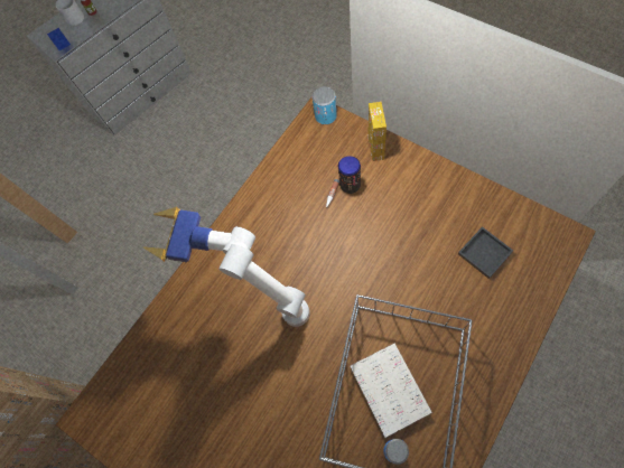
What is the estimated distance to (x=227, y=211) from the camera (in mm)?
1592

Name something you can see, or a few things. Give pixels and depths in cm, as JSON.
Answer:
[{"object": "tray", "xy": [485, 252], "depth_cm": 145.7}, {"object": "can", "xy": [350, 174], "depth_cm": 146.6}, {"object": "box", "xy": [376, 131], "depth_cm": 146.3}]

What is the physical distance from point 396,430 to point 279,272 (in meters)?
0.54

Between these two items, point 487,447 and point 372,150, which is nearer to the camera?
point 487,447

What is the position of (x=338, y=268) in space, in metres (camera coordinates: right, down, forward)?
(0.079, 0.100, 1.484)

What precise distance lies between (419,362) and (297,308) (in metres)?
0.36

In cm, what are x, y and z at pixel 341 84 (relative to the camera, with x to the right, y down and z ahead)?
(16.4, -84.3, 284.8)

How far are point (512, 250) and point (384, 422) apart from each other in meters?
0.60

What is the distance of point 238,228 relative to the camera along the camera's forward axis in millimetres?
1207

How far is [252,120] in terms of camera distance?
110.48 inches

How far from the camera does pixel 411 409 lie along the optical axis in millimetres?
1294

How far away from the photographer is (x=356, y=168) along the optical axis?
1469mm

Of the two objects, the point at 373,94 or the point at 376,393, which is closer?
the point at 376,393

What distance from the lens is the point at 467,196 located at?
1.53 meters

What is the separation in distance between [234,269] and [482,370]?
0.71m

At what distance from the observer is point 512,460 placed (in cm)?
203.4

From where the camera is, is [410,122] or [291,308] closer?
[291,308]

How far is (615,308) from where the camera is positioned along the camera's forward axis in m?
2.23
